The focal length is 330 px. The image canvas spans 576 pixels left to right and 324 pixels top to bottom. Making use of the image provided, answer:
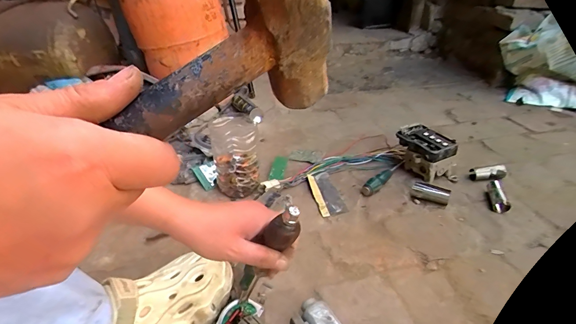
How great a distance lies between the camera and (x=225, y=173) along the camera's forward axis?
707 mm

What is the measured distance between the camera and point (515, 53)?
1005mm

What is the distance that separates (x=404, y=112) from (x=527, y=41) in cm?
39.6

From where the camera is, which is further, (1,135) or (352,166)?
(352,166)

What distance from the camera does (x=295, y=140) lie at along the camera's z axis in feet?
3.250

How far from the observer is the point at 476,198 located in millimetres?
672

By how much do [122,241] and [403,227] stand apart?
0.542m

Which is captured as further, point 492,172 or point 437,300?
point 492,172

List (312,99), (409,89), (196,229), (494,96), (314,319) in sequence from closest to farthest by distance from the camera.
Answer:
(312,99)
(196,229)
(314,319)
(494,96)
(409,89)

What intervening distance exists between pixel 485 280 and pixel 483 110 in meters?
0.662

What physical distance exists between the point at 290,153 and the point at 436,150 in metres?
0.361

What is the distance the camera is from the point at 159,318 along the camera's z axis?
40.8cm

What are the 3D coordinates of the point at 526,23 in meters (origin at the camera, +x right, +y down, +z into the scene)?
(0.706, -0.409, 0.966)

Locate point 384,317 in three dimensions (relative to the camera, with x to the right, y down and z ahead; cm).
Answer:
(14.0, 22.4, 47.1)

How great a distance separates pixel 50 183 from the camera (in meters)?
0.119

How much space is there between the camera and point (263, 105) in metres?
1.396

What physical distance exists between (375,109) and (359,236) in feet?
1.958

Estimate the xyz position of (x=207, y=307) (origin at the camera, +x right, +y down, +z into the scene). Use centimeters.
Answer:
(-10.9, 19.6, 43.8)

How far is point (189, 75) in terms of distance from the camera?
6.30 inches

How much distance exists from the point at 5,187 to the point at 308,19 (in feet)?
0.465

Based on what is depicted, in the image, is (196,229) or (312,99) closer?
(312,99)

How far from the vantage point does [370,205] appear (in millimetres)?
687

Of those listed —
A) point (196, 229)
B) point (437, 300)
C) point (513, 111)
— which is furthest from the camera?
point (513, 111)
